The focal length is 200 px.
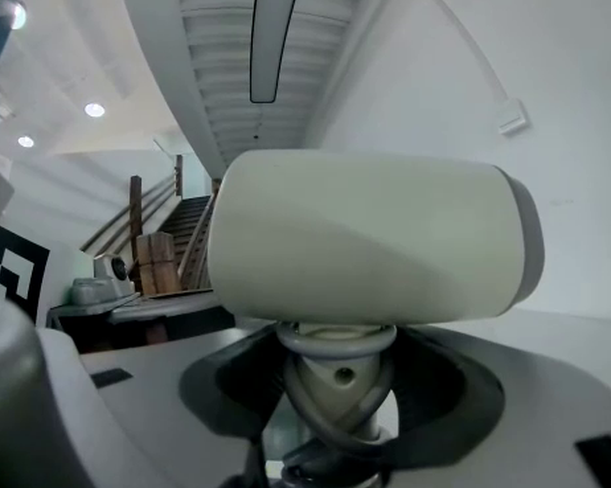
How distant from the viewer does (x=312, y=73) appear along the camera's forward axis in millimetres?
1392

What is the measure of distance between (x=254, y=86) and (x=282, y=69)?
1.454 feet

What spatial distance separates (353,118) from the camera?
1160mm

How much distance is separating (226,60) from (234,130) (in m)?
1.00

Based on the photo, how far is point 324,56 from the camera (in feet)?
3.94

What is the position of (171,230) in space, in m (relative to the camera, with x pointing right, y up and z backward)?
(-2.392, 0.181, -3.357)

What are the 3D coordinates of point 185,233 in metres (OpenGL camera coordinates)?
(-2.044, 0.140, -3.286)

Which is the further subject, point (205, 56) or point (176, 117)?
point (176, 117)

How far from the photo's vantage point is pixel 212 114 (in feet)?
5.79

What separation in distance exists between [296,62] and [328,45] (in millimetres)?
297

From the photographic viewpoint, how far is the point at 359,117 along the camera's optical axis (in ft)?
3.58

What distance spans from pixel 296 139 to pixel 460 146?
2.43 m

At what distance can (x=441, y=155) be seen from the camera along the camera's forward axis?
593 millimetres

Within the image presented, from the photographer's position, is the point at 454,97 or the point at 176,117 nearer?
the point at 454,97

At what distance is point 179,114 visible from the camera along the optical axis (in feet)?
4.63

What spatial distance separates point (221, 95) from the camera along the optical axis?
1534 millimetres
